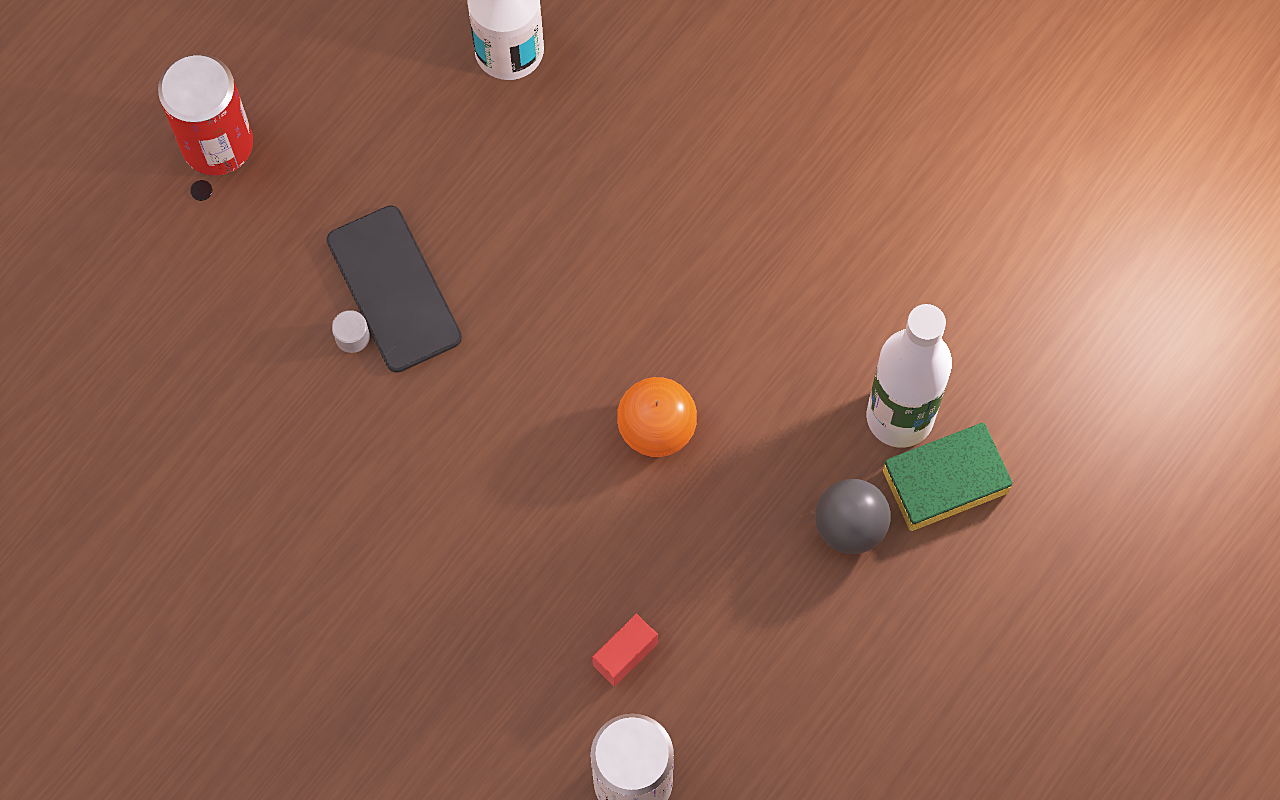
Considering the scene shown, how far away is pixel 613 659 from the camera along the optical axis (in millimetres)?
2153

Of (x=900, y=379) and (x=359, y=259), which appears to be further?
(x=359, y=259)

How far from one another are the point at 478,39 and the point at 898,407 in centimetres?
51.6

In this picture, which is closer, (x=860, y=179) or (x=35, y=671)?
(x=35, y=671)

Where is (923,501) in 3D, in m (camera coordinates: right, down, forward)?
(0.243, 0.087, 2.205)

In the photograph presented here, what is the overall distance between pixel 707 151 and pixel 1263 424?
552mm

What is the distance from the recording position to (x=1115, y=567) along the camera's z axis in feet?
7.26

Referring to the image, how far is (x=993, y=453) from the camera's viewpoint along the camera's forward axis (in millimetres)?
2219

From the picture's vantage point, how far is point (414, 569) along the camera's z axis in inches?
87.26

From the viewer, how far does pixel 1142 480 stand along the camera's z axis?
223.9cm

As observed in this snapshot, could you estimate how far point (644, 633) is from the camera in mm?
2161

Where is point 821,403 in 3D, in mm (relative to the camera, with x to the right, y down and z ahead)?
(160, 3, 2264)

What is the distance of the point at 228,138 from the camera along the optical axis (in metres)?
2.28

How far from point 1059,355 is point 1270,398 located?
0.617 ft

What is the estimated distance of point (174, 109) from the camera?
7.303ft

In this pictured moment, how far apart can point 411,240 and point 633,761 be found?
0.55 m
